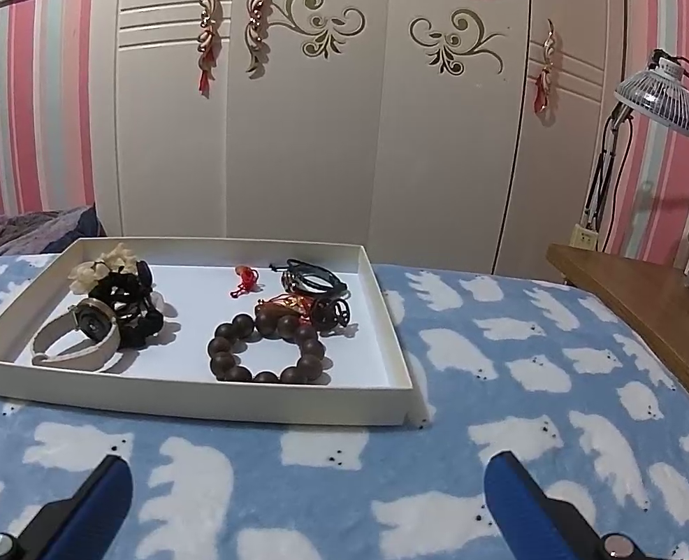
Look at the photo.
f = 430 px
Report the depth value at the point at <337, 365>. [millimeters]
332
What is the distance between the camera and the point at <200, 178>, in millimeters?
1107
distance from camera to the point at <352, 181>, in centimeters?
116.4
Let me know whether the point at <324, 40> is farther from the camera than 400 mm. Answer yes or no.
yes
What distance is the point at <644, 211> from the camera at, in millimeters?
1105
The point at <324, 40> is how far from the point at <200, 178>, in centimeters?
49.9
